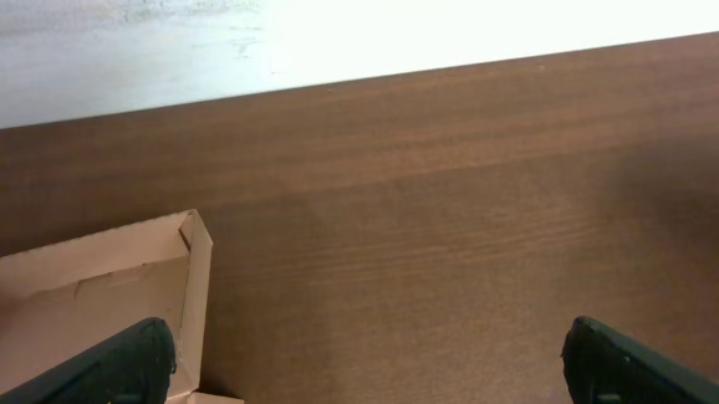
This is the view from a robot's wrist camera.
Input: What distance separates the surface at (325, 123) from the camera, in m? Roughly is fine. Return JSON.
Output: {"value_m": 0.47}
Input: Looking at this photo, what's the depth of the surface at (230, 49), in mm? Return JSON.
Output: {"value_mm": 445}
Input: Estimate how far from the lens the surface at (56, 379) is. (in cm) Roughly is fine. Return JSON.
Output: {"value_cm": 7}
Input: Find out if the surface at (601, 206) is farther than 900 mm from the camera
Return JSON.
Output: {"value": false}
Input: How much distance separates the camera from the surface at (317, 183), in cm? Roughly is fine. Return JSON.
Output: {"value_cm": 43}
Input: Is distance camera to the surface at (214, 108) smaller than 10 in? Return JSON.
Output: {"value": false}
